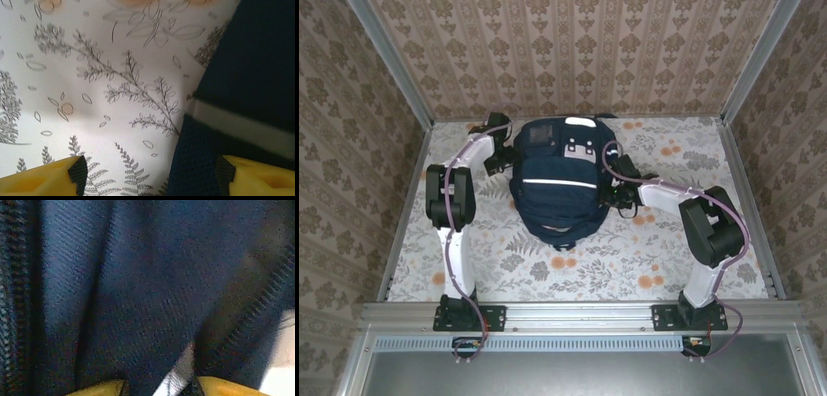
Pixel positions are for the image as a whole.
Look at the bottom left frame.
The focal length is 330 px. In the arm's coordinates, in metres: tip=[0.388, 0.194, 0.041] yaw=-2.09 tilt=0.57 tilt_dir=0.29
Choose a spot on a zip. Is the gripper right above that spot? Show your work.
Zip: at (10, 234)
Spot straight below the gripper: (159, 392)
Error right in the image: about -0.023 m
Error up in the image: about 0.044 m
Image right, in the arm's axes = (cos(yaw), sin(yaw)) = (cos(-2.09), sin(-2.09)) = (-0.496, -0.868)
Image up, in the arm's axes = (-sin(yaw), cos(yaw)) = (0.868, -0.496)
Move = error right * image right + error up * image up = -0.023 * (-0.496, -0.868) + 0.044 * (0.868, -0.496) = (0.050, -0.002) m
Target = tip + move = (0.388, 0.194) + (0.050, -0.002) = (0.438, 0.192) m
Distance to move = sqrt(0.050^2 + (-0.002)^2) = 0.050 m
Lined up (within 0.02 m)? 0.050 >= 0.02, so no
